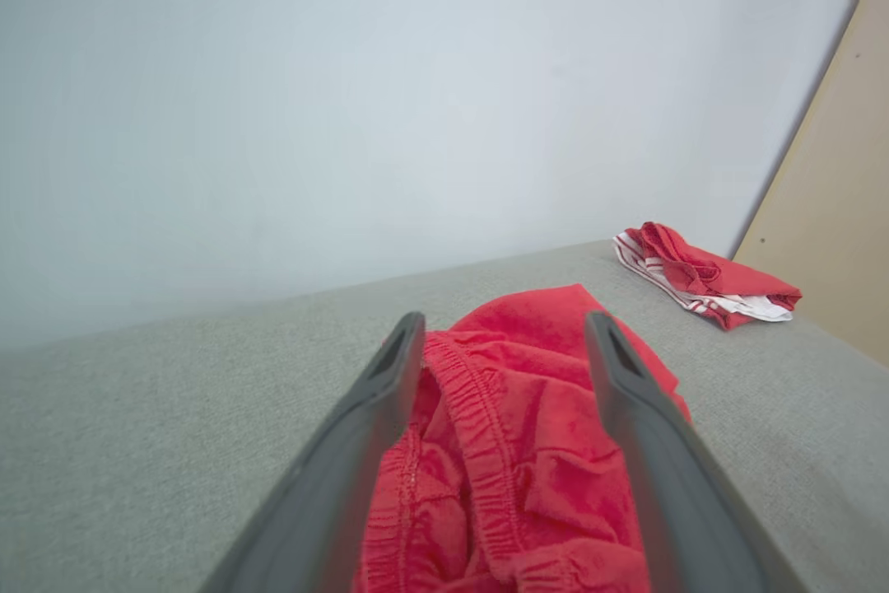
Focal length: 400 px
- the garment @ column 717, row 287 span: 200 mm
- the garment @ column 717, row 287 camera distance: 406 mm
